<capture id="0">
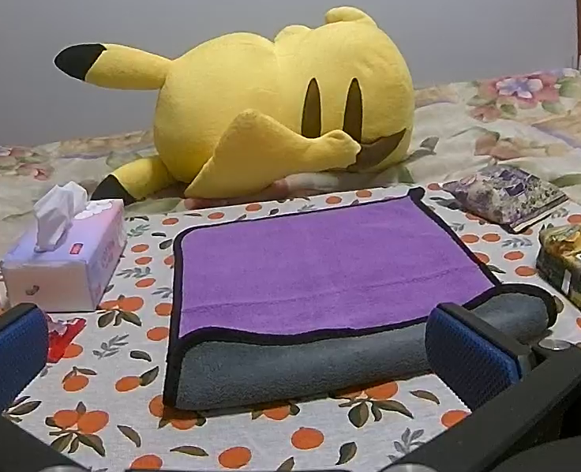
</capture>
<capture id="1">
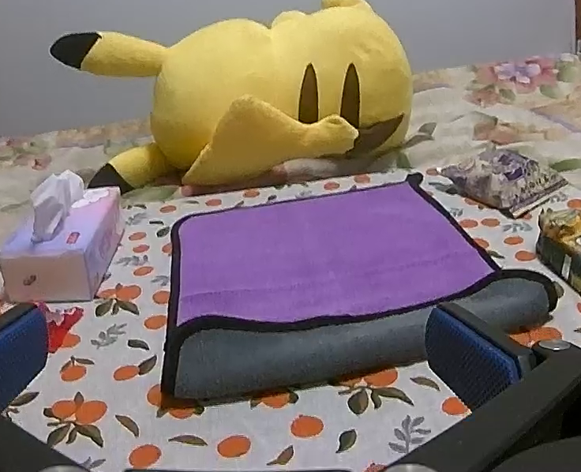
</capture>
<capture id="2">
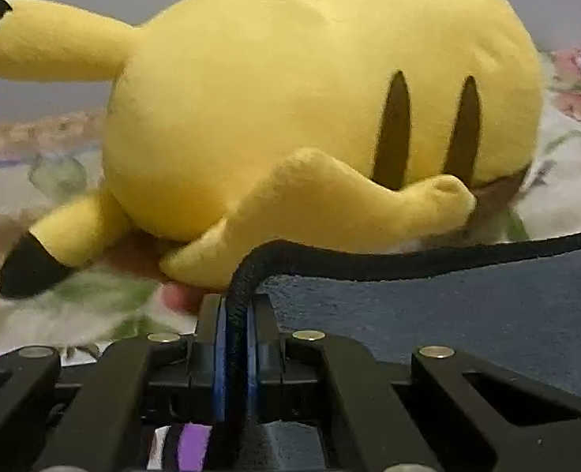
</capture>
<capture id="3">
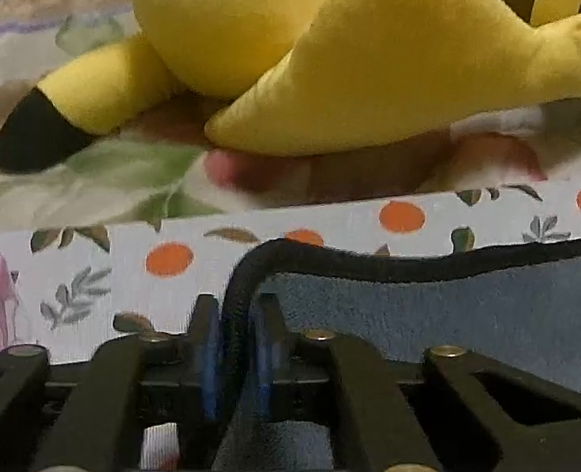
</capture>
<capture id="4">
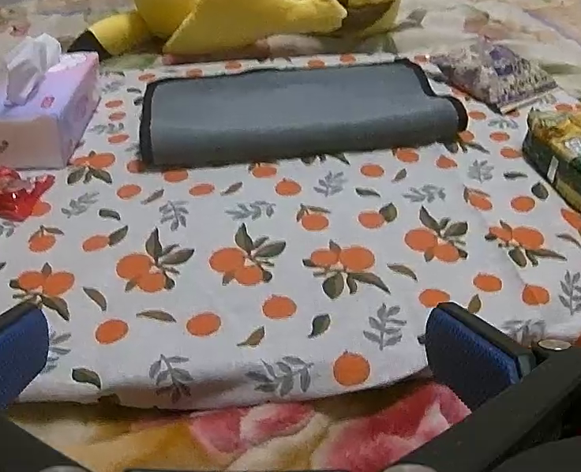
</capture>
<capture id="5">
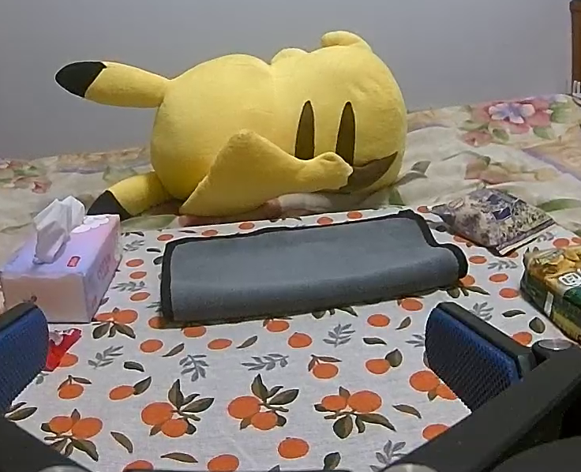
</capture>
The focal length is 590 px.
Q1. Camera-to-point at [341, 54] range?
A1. Approx. 841 millimeters

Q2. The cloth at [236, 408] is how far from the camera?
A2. Approx. 417 millimeters

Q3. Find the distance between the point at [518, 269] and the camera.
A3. Approx. 581 millimeters

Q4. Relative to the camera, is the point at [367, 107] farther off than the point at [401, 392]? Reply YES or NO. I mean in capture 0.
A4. YES

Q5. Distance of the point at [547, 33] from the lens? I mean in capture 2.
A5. Approx. 1593 millimeters

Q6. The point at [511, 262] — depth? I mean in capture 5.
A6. Approx. 598 millimeters

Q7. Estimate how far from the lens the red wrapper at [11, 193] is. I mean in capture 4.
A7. Approx. 439 millimeters

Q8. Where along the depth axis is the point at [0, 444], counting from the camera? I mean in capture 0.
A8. Approx. 67 millimeters

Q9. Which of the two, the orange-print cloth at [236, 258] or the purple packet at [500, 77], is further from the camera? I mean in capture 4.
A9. The purple packet

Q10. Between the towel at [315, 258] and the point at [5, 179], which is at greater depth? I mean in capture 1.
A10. The point at [5, 179]

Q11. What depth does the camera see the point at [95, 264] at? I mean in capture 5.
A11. Approx. 546 millimeters

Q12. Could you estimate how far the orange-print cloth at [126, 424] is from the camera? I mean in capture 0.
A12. Approx. 379 millimeters

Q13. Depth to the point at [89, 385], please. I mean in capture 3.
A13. Approx. 84 millimeters

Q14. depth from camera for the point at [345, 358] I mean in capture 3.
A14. Approx. 98 millimeters

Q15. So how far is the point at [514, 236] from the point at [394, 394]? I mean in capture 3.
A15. Approx. 182 millimeters

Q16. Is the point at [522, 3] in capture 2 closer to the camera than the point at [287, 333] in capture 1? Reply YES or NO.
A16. NO

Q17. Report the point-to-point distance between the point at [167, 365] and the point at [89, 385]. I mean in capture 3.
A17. Approx. 21 millimeters

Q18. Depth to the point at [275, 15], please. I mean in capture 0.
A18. Approx. 1743 millimeters

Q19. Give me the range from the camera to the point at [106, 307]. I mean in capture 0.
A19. Approx. 527 millimeters

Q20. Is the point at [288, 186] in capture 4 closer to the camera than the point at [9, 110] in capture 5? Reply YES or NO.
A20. YES

